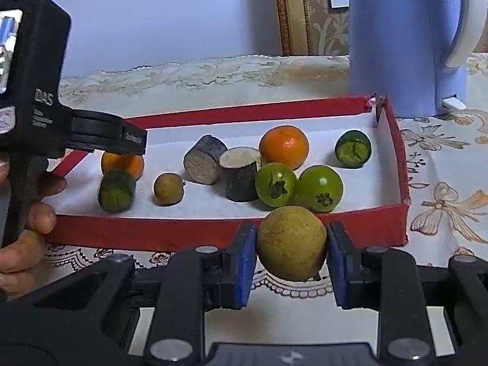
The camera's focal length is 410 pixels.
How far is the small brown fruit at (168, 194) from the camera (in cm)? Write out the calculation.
True size ≈ 2.8 cm
Endpoints: (168, 172), (168, 206)
Apparent size = 206 - 172 = 34 px
Distance from the camera = focal length * true size / apparent size = 410 * 2.8 / 34 = 33.8 cm
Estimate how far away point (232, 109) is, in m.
0.432
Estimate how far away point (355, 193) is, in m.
0.321
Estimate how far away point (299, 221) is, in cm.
12.9
